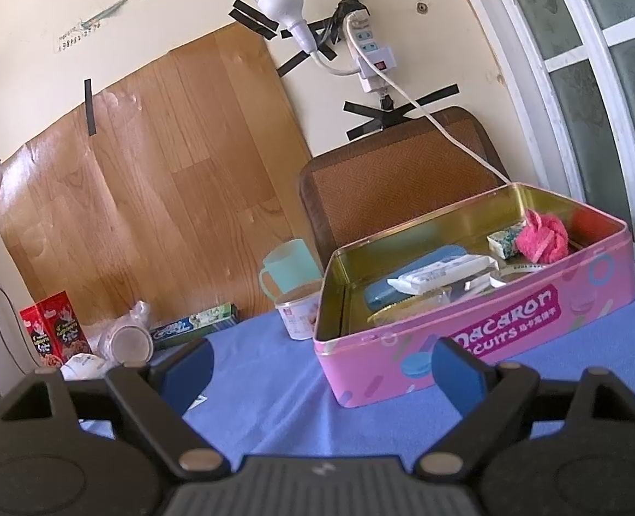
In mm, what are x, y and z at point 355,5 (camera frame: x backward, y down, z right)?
(-621, -449, 67)

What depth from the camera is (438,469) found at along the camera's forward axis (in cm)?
5.5

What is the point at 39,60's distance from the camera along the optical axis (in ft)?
2.25

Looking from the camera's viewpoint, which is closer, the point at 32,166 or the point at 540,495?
the point at 540,495

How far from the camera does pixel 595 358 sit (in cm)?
24.7

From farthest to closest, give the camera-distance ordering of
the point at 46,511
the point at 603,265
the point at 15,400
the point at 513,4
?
the point at 513,4 > the point at 603,265 > the point at 15,400 > the point at 46,511

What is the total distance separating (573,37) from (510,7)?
6.64 inches

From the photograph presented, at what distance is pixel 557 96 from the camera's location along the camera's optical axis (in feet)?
1.95

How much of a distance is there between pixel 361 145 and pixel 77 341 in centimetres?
66.8

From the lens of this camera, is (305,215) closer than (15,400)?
No

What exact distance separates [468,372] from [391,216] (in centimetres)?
61.8

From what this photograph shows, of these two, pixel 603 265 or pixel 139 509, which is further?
pixel 603 265

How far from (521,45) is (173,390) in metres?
0.79

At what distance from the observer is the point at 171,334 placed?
0.74 metres

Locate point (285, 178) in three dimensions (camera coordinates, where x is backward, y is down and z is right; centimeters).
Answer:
(-73.3, -14.6, -6.0)

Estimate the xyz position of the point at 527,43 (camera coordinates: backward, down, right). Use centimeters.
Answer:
(-58.5, -38.5, 37.8)

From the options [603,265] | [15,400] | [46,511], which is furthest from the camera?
[603,265]

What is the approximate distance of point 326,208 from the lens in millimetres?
717

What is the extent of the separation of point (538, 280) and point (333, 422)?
0.20m

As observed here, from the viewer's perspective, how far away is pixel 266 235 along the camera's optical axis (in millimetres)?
761

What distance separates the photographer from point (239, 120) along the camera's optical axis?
0.71 m

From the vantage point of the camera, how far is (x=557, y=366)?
262 millimetres

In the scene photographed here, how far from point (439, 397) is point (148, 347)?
0.57 meters
